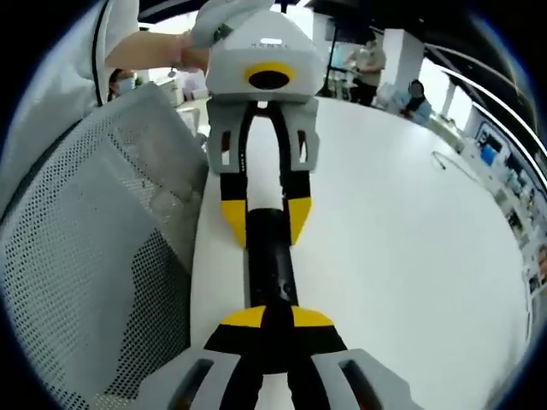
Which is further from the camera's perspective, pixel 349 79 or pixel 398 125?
pixel 349 79

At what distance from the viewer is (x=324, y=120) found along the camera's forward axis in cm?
41.5

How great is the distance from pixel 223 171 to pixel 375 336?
195 mm

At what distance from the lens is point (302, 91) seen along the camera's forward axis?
0.316ft

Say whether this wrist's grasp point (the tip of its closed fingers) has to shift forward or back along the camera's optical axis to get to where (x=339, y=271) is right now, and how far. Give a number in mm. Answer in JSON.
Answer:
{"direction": "forward", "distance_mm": 34}

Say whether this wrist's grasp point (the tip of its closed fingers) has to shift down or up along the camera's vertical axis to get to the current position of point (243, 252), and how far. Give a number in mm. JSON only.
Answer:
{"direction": "up", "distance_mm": 25}

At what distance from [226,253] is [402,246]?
0.203 metres

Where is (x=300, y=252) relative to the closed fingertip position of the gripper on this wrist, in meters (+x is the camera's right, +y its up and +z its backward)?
(0.014, 0.024, -0.046)

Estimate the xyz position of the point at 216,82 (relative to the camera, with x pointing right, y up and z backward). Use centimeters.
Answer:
(-3.6, 8.6, -8.4)

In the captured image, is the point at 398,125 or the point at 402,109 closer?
the point at 398,125

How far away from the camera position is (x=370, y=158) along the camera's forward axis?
304 millimetres

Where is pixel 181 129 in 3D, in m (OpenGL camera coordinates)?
(-0.130, 0.129, -0.207)

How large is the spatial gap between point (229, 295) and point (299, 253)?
0.077m

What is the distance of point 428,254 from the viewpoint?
0.566 feet

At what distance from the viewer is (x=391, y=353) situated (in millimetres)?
106

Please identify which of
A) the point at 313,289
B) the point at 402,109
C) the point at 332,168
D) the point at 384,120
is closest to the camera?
the point at 313,289

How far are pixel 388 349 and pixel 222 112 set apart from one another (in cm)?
25.0

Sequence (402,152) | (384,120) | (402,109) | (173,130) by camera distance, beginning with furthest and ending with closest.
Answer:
1. (402,109)
2. (384,120)
3. (402,152)
4. (173,130)

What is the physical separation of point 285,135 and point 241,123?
0.037 meters

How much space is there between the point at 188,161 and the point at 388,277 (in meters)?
0.290

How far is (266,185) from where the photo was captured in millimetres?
231

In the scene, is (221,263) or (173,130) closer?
(221,263)

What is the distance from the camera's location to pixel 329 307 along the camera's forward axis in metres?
0.139

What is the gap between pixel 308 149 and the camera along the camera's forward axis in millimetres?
136

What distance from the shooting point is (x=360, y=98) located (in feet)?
6.118

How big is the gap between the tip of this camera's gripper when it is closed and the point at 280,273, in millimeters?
18

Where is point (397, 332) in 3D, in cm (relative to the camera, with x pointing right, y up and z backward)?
(11.9, -10.8, -11.9)
